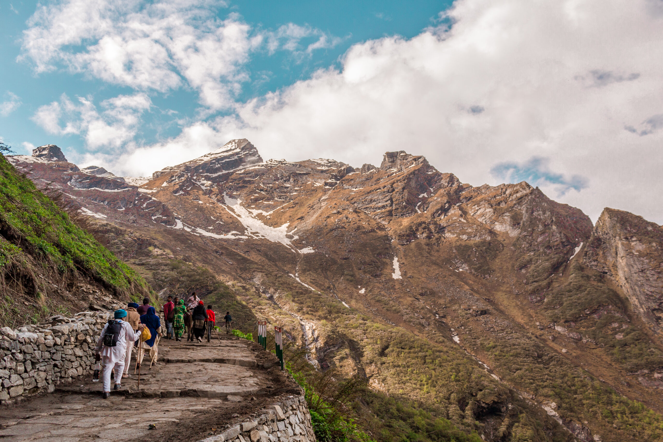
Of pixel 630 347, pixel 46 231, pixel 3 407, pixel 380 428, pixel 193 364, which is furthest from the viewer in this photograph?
pixel 630 347

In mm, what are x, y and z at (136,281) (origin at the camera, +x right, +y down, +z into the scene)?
(-11507, 3555, 18266)

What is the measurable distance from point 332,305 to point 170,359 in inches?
2388

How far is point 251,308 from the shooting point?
182 ft

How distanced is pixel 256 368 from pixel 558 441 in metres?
55.0

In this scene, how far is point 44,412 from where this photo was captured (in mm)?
5066

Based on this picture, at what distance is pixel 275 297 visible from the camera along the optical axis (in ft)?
242

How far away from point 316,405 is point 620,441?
2610 inches

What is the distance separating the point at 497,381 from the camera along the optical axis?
49.9 meters

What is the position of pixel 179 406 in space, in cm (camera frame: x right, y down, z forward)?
(-275, 336, 561)

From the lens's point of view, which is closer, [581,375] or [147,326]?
[147,326]

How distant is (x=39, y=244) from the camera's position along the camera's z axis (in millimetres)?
10312

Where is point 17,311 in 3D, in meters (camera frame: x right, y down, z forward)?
(-7.55, 2.17, 7.44)

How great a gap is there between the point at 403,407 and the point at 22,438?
117ft

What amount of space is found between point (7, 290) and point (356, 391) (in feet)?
32.0

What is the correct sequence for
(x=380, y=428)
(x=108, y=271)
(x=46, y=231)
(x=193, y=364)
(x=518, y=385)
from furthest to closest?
(x=518, y=385), (x=380, y=428), (x=108, y=271), (x=46, y=231), (x=193, y=364)

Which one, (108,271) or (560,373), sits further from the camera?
(560,373)

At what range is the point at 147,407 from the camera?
553 centimetres

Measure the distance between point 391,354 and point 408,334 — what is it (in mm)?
8160

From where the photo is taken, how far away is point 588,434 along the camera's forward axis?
4859 centimetres

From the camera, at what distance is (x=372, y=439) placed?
1262 centimetres

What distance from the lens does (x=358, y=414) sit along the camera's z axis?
1431cm

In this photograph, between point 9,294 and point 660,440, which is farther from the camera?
point 660,440
